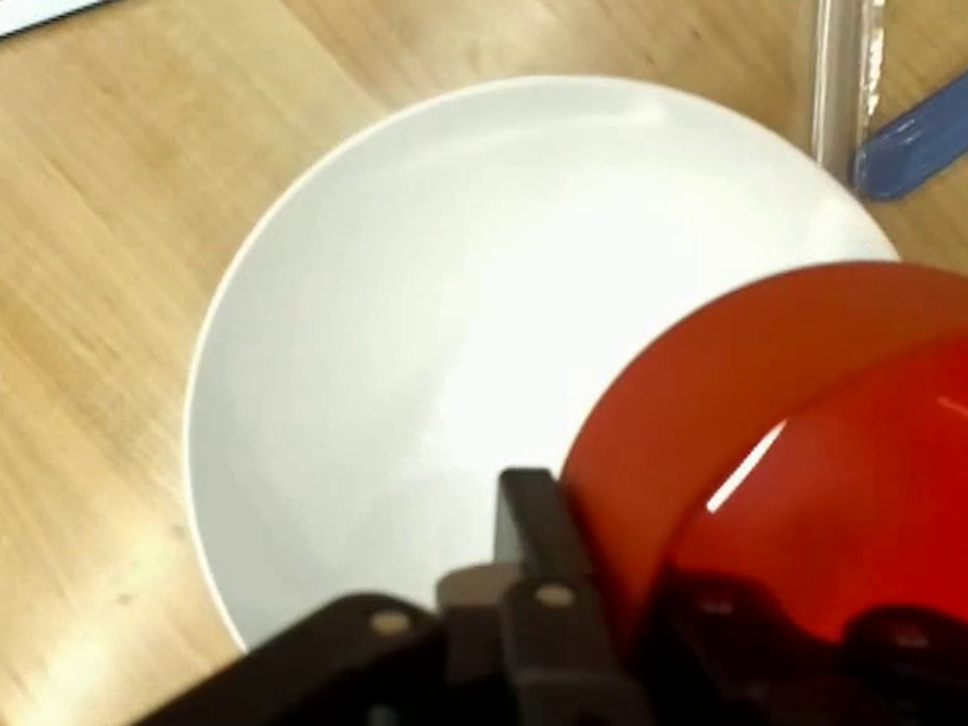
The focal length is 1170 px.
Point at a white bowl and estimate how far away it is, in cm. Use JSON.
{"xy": [480, 255], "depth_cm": 30.9}
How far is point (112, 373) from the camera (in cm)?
37.2
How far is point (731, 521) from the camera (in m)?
0.19
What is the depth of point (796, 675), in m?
0.11
